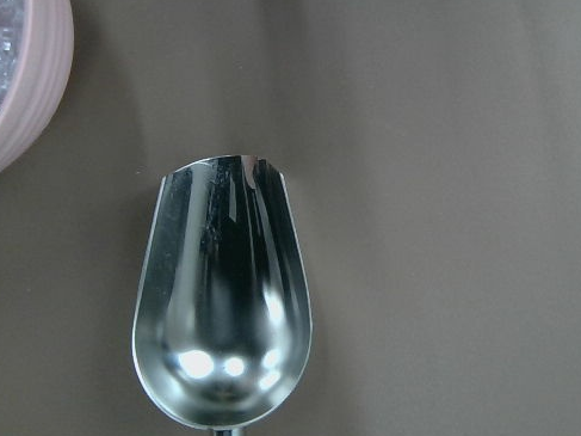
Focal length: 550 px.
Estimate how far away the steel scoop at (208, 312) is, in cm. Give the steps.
Physical span ≈ 9.6 cm
Opposite edges: (135, 312), (310, 312)
Span in pixels = 310 − 135 = 175 px
Distance = focal length × physical span / span in pixels = 550 × 9.6 / 175 = 30.2 cm
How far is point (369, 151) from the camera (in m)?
0.333
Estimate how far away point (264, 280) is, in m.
0.311
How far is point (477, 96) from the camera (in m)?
0.331
